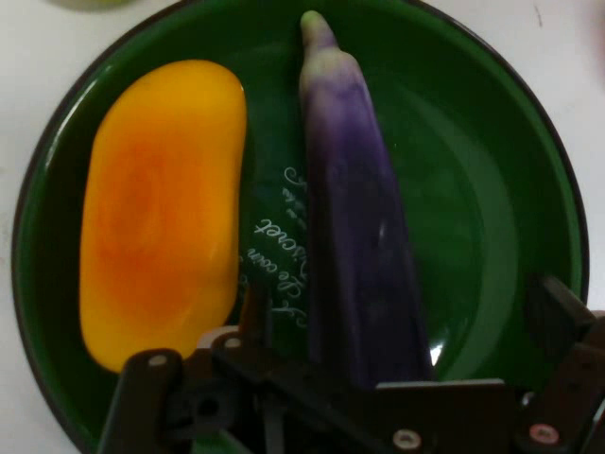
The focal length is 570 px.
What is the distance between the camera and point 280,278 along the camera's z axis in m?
0.253

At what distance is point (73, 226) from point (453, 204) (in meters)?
0.168

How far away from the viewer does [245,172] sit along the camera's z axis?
0.837 ft

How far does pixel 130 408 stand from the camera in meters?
0.111

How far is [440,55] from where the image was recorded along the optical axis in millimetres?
254

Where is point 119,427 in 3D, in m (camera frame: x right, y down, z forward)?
(-0.033, 0.037, 0.105)

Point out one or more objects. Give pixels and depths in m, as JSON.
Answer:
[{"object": "purple eggplant", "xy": [358, 236], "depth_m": 0.212}, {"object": "orange-yellow mango", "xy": [160, 209], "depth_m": 0.214}, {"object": "dark green plate", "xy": [491, 189], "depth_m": 0.267}]

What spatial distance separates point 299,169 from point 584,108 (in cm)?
13.8

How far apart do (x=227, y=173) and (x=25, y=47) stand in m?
0.120

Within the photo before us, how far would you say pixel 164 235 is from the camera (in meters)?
0.213

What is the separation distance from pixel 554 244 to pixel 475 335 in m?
0.054

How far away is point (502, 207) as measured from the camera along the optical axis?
0.876 feet

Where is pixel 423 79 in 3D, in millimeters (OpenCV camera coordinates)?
(55, -67, 262)

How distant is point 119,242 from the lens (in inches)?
8.41

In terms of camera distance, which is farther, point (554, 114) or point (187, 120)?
point (554, 114)

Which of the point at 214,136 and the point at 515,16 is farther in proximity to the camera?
the point at 515,16

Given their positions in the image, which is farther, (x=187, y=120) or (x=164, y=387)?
(x=187, y=120)

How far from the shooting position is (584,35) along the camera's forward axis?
27.2 centimetres
